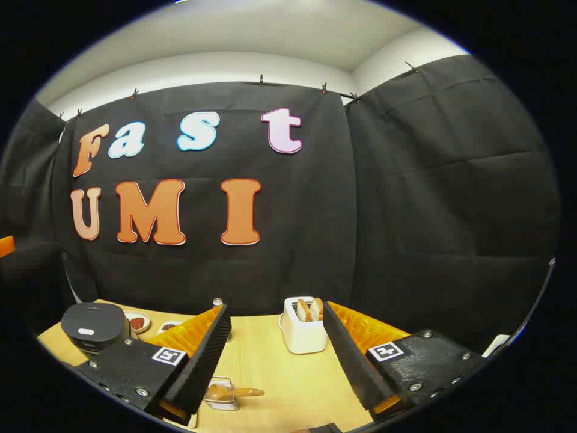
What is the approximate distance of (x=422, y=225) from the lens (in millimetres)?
618

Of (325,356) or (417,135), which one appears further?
(417,135)

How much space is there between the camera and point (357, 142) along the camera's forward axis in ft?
3.111

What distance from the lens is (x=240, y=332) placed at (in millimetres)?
610

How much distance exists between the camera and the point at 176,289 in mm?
731

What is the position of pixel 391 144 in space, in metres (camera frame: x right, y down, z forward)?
(0.491, -0.386, 0.753)

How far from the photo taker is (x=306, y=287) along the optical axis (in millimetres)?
875

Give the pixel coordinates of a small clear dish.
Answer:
(225, 406)

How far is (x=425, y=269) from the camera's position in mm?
573

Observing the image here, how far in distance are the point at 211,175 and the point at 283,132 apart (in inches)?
16.29

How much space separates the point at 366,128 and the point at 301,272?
0.917 meters

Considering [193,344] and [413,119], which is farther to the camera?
[413,119]

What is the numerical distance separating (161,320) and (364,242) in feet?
3.423

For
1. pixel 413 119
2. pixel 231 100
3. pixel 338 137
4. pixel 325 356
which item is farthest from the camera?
pixel 338 137

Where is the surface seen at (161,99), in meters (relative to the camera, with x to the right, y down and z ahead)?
(-0.666, -0.736, 0.680)

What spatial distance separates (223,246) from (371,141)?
0.927m

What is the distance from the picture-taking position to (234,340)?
0.549 metres

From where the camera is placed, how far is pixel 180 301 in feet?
2.410
